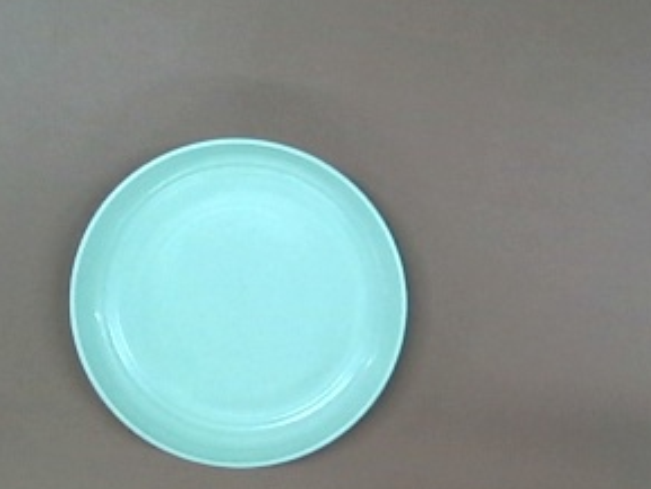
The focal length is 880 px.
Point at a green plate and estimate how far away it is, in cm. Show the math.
Location: (239, 305)
Edge pixels: (70, 303), (408, 303)
Span in pixels = 408 − 70 = 338 px
Physical span ≈ 20.1 cm
Distance = focal length × physical span ÷ span in pixels = 880 × 20.1 ÷ 338 = 52.3 cm
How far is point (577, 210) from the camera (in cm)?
55.7
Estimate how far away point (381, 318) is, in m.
0.541
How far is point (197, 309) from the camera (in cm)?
53.9
